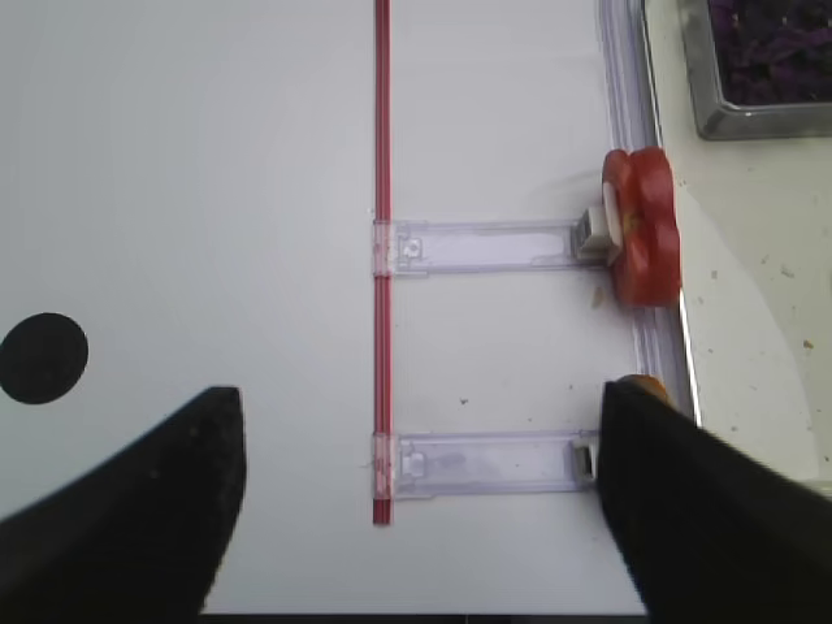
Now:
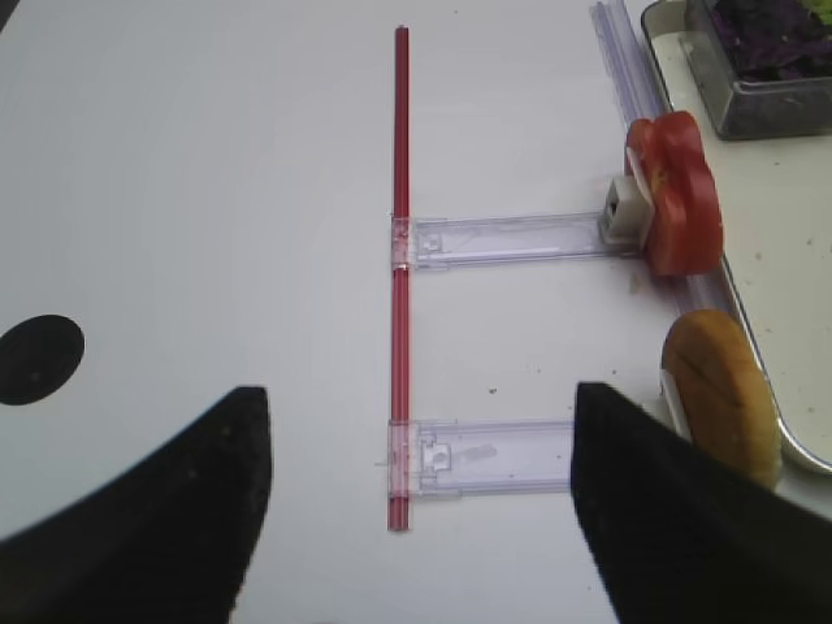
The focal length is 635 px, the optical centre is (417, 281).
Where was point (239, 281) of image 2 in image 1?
[228, 282]
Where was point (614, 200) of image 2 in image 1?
[587, 224]
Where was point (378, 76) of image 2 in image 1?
[358, 35]
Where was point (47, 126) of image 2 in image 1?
[9, 86]
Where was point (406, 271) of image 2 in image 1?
[387, 277]
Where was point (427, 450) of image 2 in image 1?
[405, 458]
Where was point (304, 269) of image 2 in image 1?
[290, 272]
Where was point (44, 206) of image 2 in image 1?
[23, 187]
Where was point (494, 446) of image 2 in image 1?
[463, 454]
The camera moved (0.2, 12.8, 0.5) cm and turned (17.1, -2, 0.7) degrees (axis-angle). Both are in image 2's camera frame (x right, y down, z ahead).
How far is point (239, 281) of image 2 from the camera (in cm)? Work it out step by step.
Match in image 1: (228, 282)
Lens distortion: small
Without the rotation = (228, 282) rotated by (-17.1, 2, -0.7) degrees = (245, 479)
Disparity in y = 479 - 281 = 198 px
Pixels from centre = 479 - 281 = 198 px
Depth = (focal length × move down - pixels from centre × move ahead) / disparity = (635 × 12.8 - 198 × 0.5) / 198 = (8128 - 99) / 198 = 8029 / 198 = 40.6 cm
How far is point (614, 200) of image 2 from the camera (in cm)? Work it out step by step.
Match in image 1: (587, 224)
Lens distortion: small
Without the rotation = (587, 224) rotated by (-17.1, 2, -0.7) degrees = (615, 414)
Disparity in y = 414 - 200 = 214 px
Pixels from centre = 414 - 281 = 133 px
Depth = (focal length × move down - pixels from centre × move ahead) / disparity = (635 × 12.8 - 133 × 0.5) / 214 = (8128 - 66.5) / 214 = 8061.5 / 214 = 37.7 cm
